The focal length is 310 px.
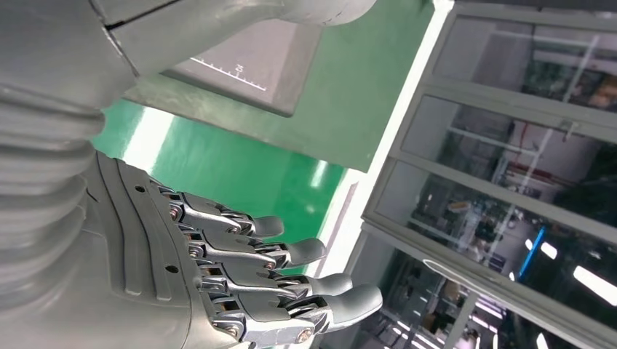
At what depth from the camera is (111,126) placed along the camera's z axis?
274 mm
